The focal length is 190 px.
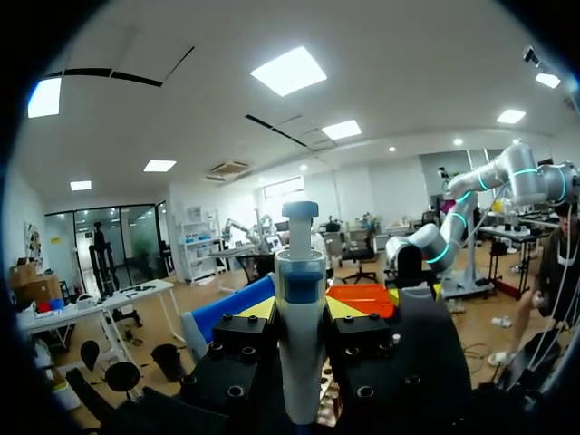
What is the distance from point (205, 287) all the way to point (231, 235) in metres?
1.471

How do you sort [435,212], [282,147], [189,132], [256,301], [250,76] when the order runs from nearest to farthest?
[256,301]
[250,76]
[189,132]
[282,147]
[435,212]

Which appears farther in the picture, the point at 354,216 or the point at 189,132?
the point at 354,216

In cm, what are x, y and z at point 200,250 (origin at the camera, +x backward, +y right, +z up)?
(-441.2, -249.4, -60.3)

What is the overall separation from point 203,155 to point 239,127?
114.0cm

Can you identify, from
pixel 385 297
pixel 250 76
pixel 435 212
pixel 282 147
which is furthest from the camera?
pixel 435 212

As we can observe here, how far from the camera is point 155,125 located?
5.649 feet

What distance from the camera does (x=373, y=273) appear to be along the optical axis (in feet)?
9.819

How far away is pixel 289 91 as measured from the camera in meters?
1.752

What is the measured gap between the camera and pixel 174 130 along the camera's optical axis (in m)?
2.037

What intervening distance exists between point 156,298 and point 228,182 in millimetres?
3630

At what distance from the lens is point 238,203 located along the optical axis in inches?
237.70

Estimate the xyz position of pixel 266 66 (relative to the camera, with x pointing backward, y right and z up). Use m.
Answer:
(-1.294, -0.297, 1.473)

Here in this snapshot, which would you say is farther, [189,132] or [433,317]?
[189,132]

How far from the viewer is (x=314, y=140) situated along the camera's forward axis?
3.521 m

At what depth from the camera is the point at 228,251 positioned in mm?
3543

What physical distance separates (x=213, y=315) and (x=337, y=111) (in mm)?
2884

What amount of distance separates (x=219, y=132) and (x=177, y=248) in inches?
126.57

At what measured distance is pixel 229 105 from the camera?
1.889 m

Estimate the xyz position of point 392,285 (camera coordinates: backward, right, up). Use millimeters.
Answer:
(-406, 223, -139)

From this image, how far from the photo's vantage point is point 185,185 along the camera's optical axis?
14.656ft

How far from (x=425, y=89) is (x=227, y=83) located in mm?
2446

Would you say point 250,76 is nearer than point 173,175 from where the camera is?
Yes
